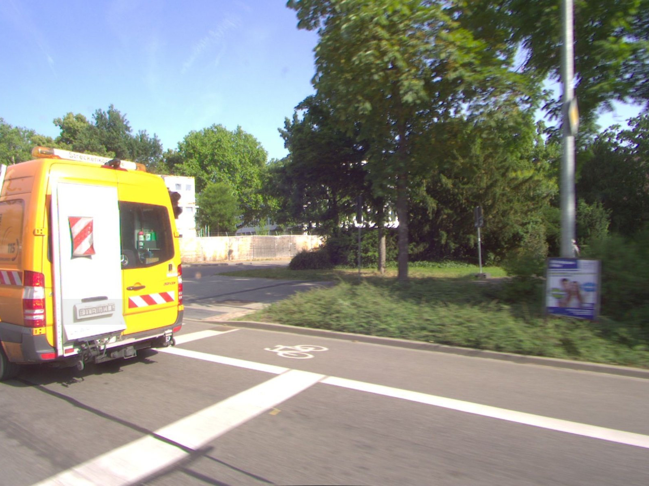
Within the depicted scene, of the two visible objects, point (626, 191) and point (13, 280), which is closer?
point (13, 280)

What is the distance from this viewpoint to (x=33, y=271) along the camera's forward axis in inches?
161

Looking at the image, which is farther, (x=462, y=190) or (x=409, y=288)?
(x=462, y=190)

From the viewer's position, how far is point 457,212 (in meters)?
24.2

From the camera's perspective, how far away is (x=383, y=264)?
19.2 m

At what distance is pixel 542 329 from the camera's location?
5914 millimetres

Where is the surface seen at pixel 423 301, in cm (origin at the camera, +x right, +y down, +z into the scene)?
(208, 118, 833)

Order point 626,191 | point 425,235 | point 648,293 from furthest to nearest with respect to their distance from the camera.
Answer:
point 626,191 > point 425,235 > point 648,293

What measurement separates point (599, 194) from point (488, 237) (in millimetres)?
16164

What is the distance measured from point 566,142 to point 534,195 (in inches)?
918

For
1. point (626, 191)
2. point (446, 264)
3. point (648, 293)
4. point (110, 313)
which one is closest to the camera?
point (110, 313)

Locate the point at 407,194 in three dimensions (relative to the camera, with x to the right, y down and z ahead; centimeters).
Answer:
(201, -114, 977)

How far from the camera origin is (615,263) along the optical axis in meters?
6.50

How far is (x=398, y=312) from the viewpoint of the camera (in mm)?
7033

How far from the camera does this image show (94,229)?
14.2 feet

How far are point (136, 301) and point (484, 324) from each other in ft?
16.1

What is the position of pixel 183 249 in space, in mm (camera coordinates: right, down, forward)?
(-1967, 84, 5532)

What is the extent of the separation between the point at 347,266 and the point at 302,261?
256cm

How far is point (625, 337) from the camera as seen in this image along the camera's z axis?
5448mm

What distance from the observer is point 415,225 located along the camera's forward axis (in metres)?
24.4

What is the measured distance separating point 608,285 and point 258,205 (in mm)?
57231

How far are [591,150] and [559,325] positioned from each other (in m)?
8.83

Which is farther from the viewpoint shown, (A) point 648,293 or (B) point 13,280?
(A) point 648,293
